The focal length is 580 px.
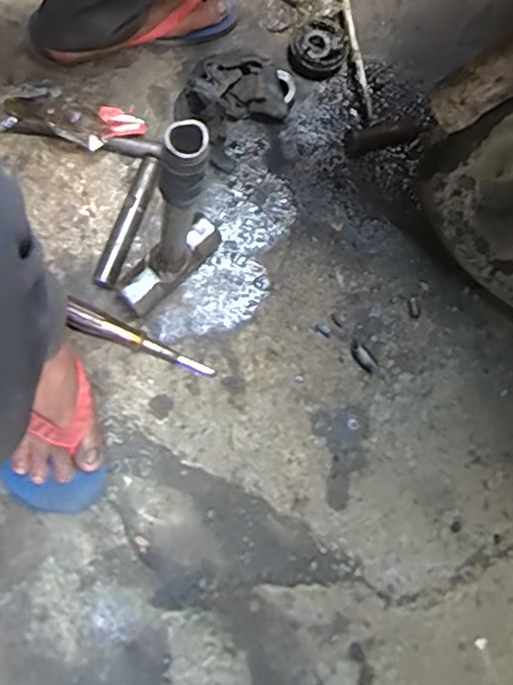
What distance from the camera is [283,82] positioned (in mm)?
670

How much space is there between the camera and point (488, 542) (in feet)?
2.234

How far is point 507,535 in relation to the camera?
685 mm

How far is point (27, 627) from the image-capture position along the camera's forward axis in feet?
1.976

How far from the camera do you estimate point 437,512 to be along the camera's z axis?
2.215 ft

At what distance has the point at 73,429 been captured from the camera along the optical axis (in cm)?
58.8

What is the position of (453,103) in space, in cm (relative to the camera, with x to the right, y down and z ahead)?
(16.4, -20.6, 47.2)

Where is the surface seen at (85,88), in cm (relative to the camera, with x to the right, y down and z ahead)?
(-21.5, -32.3, 65.2)

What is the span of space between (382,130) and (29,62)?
1.469 feet

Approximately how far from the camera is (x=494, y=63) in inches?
16.72

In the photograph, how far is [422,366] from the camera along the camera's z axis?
686 mm

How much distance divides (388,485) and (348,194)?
0.324m

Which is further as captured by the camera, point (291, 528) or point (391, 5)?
point (391, 5)

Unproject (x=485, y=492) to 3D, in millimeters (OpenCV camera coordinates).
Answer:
(233, 139, 686)

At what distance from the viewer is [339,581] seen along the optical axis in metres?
0.657

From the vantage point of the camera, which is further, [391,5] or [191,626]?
[391,5]

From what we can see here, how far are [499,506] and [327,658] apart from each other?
23.2cm

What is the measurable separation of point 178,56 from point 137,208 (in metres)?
0.224

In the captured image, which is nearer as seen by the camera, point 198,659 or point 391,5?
point 198,659

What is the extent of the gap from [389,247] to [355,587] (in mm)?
358

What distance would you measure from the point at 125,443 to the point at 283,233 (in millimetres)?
293
